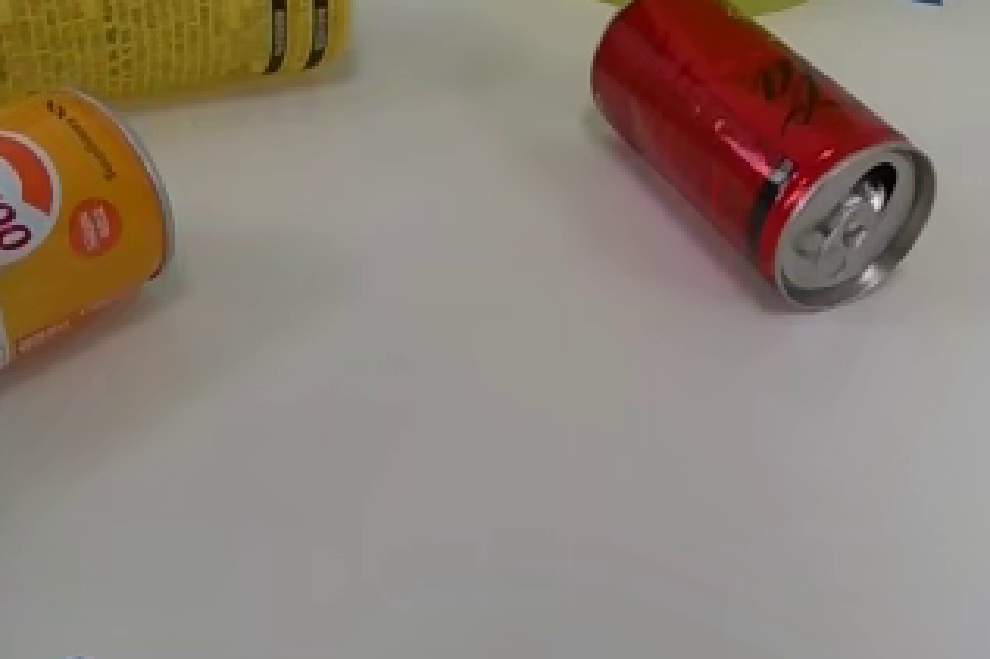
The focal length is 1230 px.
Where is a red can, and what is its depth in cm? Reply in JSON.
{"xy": [819, 195], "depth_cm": 31.0}
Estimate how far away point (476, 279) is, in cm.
33.6
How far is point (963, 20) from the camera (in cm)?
50.5
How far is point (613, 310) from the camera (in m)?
0.332
